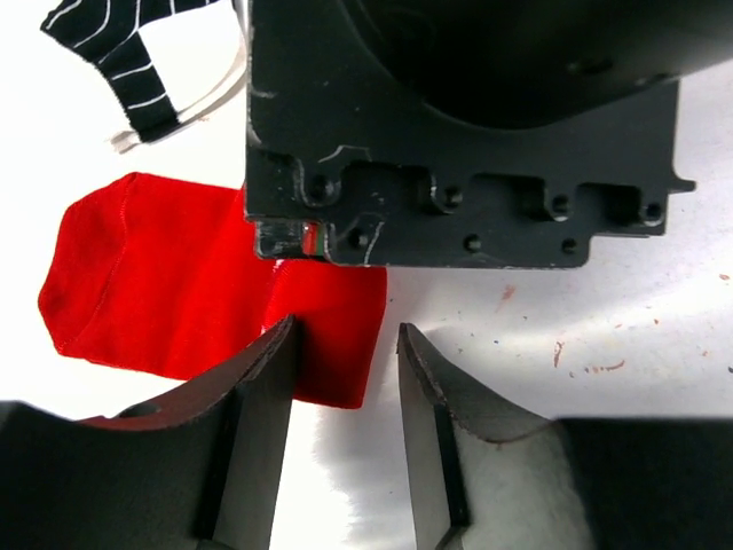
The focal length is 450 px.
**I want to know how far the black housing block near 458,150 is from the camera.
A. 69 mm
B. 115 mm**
A

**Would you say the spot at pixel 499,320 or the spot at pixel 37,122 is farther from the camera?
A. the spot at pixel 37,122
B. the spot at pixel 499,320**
A

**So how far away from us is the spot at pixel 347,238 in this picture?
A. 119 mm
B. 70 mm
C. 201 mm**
B

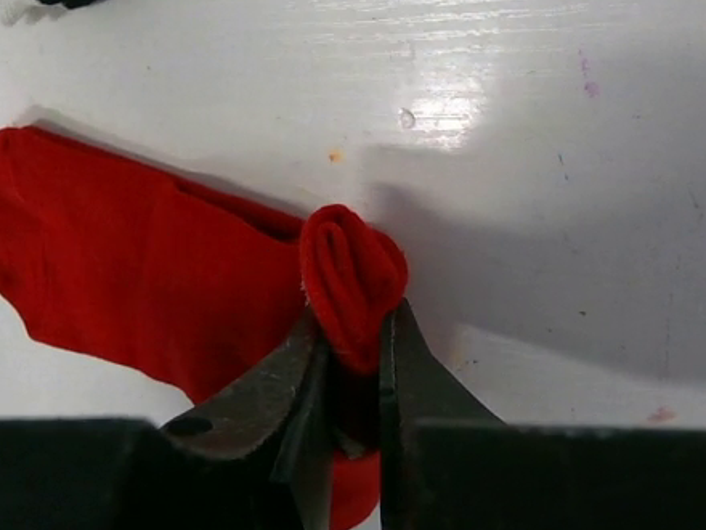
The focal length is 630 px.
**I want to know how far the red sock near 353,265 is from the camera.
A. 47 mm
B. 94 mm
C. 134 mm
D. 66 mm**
C

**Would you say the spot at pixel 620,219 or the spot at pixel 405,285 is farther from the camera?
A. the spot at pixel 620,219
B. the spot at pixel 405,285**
B

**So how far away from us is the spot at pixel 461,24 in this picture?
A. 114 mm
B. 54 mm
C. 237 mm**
A

